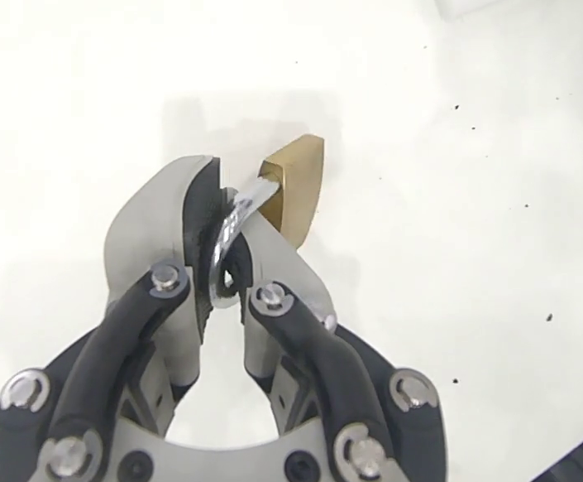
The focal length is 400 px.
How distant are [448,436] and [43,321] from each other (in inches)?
7.76

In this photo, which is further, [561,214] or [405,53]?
[561,214]

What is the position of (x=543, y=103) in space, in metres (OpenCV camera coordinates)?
(0.101, -0.055, 0.165)

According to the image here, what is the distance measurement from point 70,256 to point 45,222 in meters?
0.018

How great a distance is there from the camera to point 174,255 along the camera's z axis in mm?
90

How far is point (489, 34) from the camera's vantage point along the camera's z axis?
0.505 feet

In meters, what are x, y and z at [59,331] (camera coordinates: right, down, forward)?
(-0.103, 0.042, 0.167)

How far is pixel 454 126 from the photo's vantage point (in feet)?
0.534

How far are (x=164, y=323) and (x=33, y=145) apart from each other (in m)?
0.114

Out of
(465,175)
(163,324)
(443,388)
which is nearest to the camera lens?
(163,324)

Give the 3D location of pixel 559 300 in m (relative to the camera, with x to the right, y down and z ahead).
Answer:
(0.118, 0.026, 0.193)

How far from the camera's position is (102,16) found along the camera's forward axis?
13.2 cm

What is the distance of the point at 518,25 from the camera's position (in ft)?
0.507

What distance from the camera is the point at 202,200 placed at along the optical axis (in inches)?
4.13

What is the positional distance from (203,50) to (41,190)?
8.8cm

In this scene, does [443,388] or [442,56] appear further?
[443,388]

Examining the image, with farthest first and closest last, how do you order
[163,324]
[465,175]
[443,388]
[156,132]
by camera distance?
[443,388] → [465,175] → [156,132] → [163,324]

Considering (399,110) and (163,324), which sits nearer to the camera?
(163,324)

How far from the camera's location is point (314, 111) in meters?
0.153

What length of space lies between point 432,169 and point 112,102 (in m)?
0.131

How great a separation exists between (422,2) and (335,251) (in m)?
0.102

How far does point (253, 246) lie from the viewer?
0.335ft

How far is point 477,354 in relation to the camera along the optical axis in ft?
0.644
